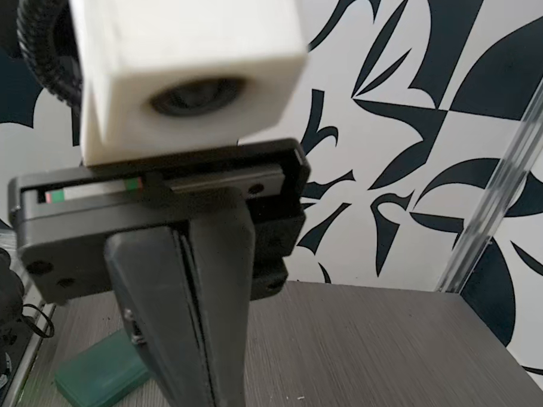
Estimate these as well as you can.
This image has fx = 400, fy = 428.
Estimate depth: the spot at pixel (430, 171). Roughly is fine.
Its depth is about 77 cm.

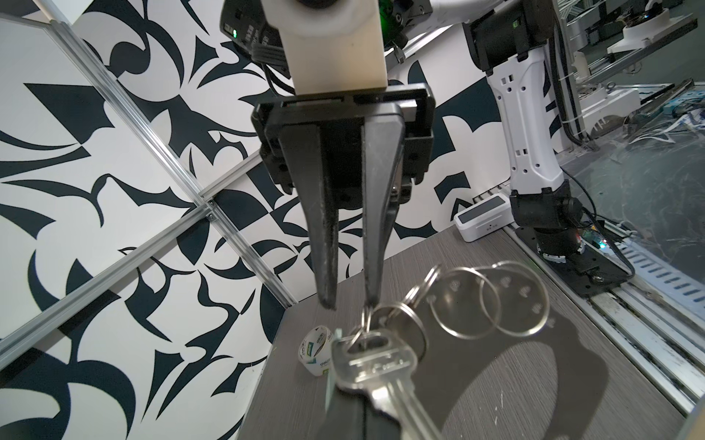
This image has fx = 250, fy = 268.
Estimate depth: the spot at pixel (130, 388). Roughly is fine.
Its depth is about 46 cm.

